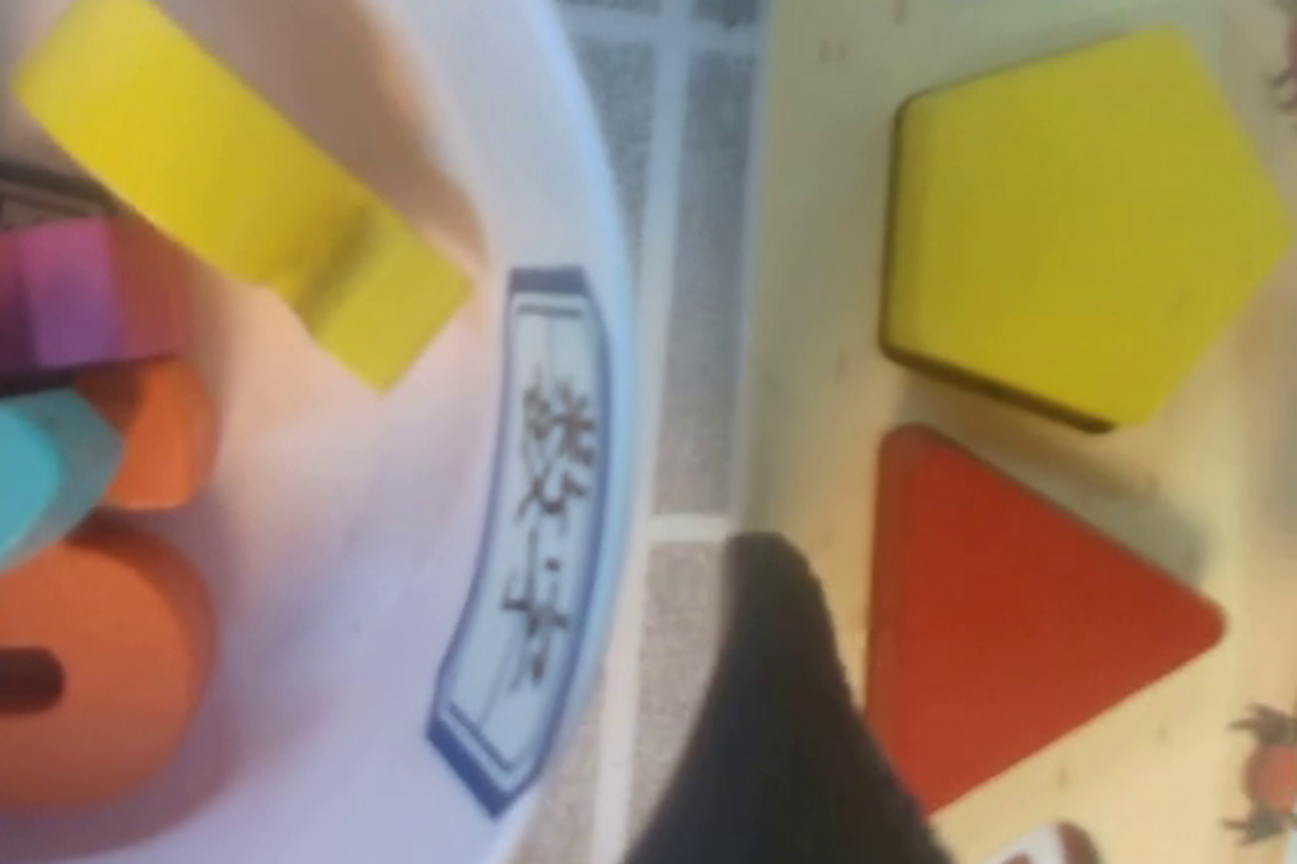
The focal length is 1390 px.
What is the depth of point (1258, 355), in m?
0.137
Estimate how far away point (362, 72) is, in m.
0.122
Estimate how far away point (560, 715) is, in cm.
9.6
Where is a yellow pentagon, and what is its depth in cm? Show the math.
Pixel: (1067, 224)
Edges: (883, 297), (1276, 189)
Size in pixels = √((1276 - 883)² + (297 - 189)²) = 408 px
True size ≈ 3.6 cm
Distance = focal length × true size / size in pixels = 1390 × 3.6 / 408 = 12.3 cm
